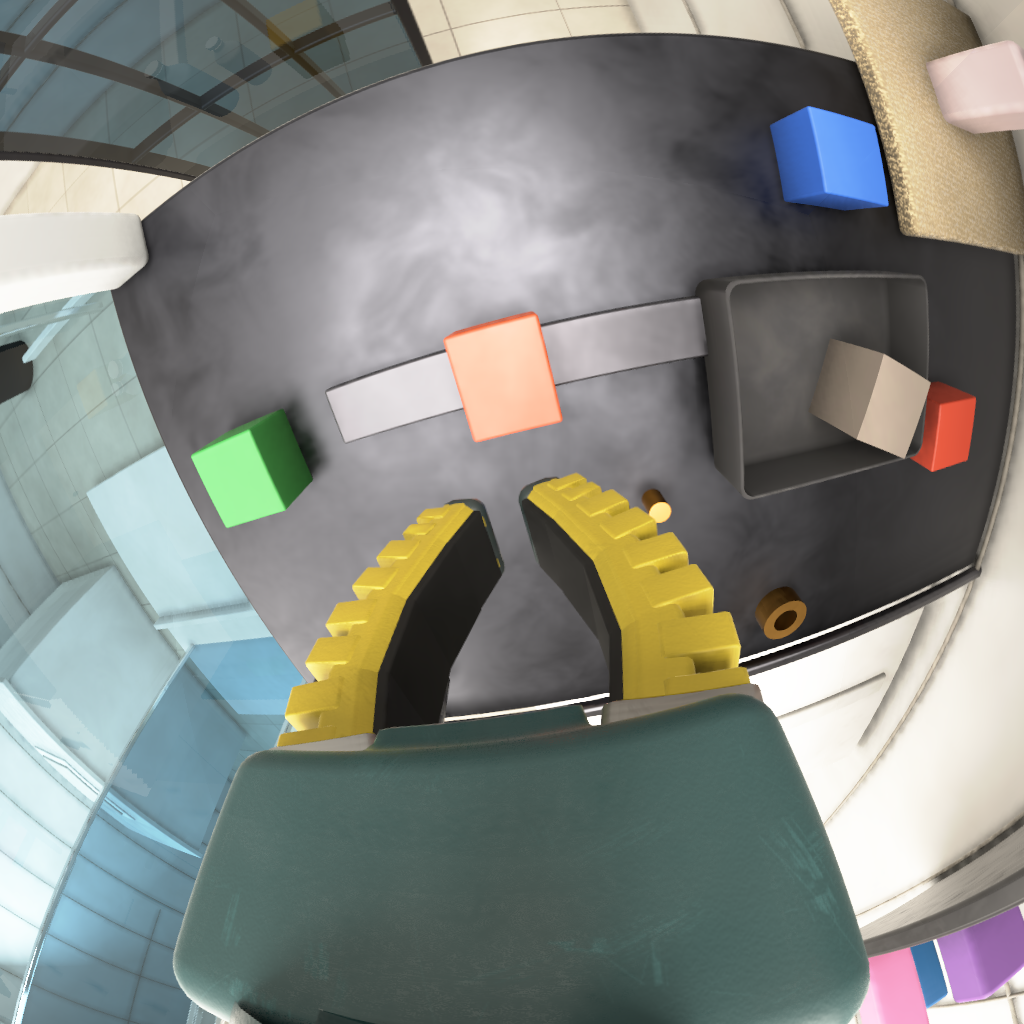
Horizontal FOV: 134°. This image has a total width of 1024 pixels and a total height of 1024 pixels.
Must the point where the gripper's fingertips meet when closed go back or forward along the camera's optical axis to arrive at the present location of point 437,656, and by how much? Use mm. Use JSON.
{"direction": "back", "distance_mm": 35}

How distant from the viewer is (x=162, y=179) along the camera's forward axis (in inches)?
30.55

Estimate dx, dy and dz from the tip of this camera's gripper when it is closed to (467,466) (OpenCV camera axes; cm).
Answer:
(-3.1, -3.8, 16.4)

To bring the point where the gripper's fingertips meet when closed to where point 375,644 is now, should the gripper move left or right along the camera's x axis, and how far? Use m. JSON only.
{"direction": "left", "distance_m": 0.029}

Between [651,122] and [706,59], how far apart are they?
0.077 metres

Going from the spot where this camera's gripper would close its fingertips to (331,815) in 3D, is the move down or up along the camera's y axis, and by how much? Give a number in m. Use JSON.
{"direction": "down", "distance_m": 0.030}

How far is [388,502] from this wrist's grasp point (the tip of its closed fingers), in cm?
20.0

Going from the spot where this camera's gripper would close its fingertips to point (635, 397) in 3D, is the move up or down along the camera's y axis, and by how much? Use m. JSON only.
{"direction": "up", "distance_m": 0.083}

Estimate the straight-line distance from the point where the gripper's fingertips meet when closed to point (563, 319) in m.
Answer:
0.167

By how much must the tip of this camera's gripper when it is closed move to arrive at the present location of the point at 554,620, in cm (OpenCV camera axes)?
(3.7, 8.7, 23.1)

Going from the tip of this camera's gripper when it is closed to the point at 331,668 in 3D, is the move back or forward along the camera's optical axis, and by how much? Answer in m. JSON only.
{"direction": "back", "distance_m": 0.058}

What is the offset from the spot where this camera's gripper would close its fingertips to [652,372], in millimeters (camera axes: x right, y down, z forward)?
(93, -99, 131)

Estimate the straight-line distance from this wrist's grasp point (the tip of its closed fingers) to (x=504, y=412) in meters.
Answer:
0.107

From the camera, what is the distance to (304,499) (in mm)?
317

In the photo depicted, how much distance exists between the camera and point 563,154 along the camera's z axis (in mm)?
204

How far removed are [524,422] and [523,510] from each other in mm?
109

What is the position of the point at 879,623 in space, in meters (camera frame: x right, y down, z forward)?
(0.416, 0.126, 0.364)

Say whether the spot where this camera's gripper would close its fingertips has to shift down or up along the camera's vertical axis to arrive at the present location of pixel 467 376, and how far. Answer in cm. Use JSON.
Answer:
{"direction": "up", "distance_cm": 7.7}

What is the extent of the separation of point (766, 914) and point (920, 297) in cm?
36.7

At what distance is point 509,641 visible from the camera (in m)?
0.384
